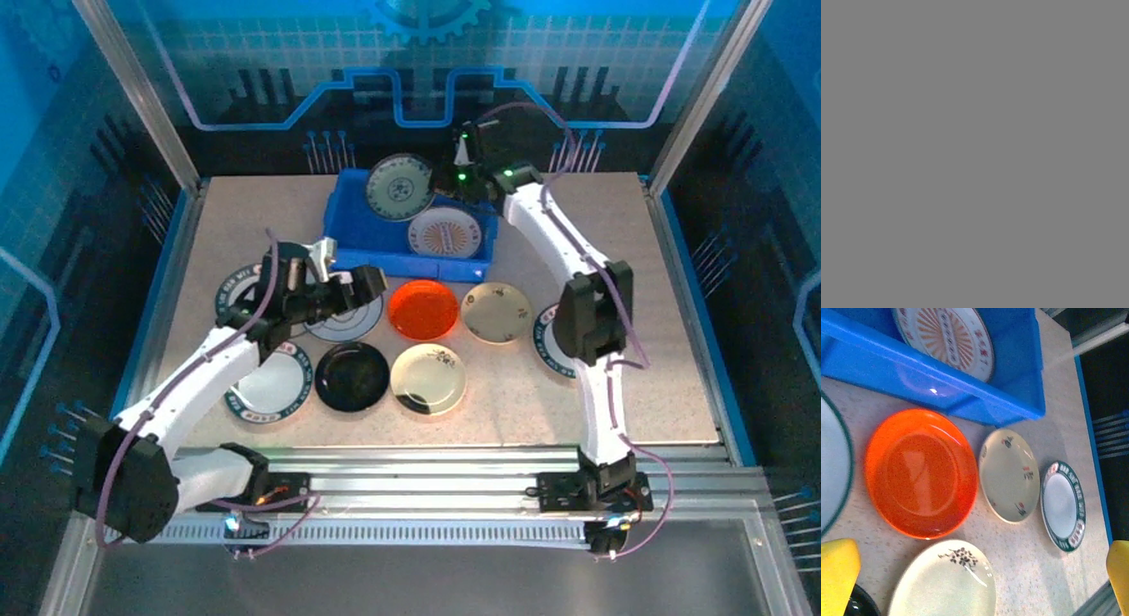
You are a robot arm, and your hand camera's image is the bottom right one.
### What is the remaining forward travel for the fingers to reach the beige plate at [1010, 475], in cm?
30

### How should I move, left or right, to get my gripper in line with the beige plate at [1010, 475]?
right

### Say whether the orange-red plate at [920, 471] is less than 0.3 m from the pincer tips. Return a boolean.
true

